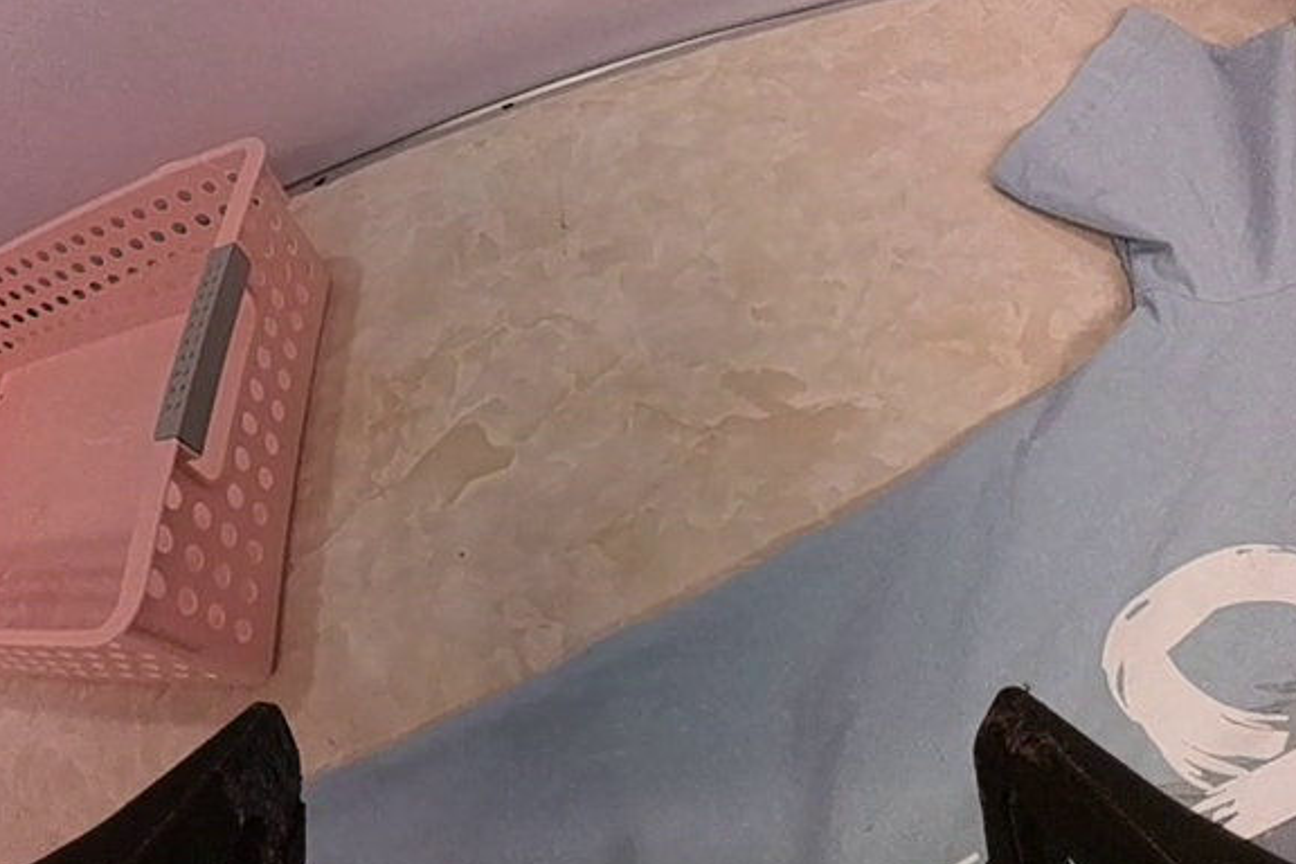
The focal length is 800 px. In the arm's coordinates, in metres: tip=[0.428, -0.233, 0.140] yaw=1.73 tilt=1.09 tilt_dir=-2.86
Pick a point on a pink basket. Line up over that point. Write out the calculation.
Pink basket: at (106, 376)
Where the gripper would land: (743, 801)
Gap right in the picture: about -0.317 m
Gap up in the picture: about 0.195 m
Picture right, in the arm's axes = (cos(yaw), sin(yaw)) = (cos(1.73), sin(1.73)) = (-0.159, 0.987)
Picture up, in the arm's axes = (-sin(yaw), cos(yaw)) = (-0.987, -0.159)
Move = gap right * picture right + gap up * picture up = -0.317 * (-0.159, 0.987) + 0.195 * (-0.987, -0.159) = (-0.142, -0.344) m
Goal = tip + move = (0.428, -0.233) + (-0.142, -0.344) = (0.286, -0.577) m
Length of the move = sqrt((-0.142)^2 + (-0.344)^2) = 0.372 m
Lined up already (within 0.02 m)? 0.372 >= 0.02, so no
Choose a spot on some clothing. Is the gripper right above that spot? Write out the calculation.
Clothing: at (1121, 547)
Where the gripper would land: (743, 801)
Gap right in the picture: about 0.122 m
Gap up in the picture: about 0.056 m
Picture right, in the arm's axes = (cos(yaw), sin(yaw)) = (cos(1.73), sin(1.73)) = (-0.159, 0.987)
Picture up, in the arm's axes = (-sin(yaw), cos(yaw)) = (-0.987, -0.159)
Move = gap right * picture right + gap up * picture up = 0.122 * (-0.159, 0.987) + 0.056 * (-0.987, -0.159) = (-0.075, 0.112) m
Goal = tip + move = (0.428, -0.233) + (-0.075, 0.112) = (0.353, -0.121) m
Length of the move = sqrt((-0.075)^2 + 0.112^2) = 0.135 m
Lined up (within 0.02 m)? 0.135 >= 0.02, so no
